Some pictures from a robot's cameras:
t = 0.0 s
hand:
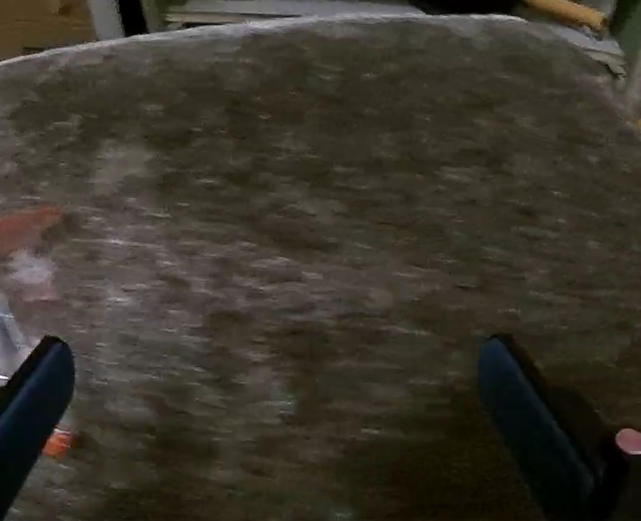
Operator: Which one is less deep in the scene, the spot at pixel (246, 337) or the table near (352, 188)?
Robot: the spot at pixel (246, 337)
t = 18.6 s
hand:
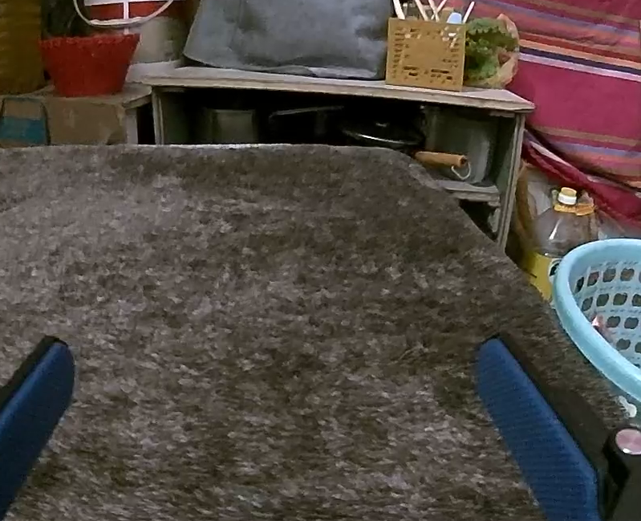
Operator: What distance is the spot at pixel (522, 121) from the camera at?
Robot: 86.9 centimeters
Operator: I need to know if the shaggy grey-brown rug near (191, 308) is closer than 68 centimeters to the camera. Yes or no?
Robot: yes
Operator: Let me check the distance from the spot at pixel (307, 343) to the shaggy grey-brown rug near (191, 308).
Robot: 7.8 centimeters
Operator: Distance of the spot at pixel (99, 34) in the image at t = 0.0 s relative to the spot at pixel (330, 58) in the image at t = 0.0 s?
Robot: 40.0 centimeters
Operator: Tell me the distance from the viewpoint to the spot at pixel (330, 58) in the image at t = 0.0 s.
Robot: 26.9 centimeters
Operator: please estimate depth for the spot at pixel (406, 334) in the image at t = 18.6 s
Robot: 28.3 centimeters
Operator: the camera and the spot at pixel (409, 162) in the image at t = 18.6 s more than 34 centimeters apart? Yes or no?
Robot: yes
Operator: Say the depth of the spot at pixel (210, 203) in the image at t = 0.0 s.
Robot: 20.4 centimeters
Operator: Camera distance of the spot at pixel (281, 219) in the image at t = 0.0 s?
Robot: 19.8 centimeters
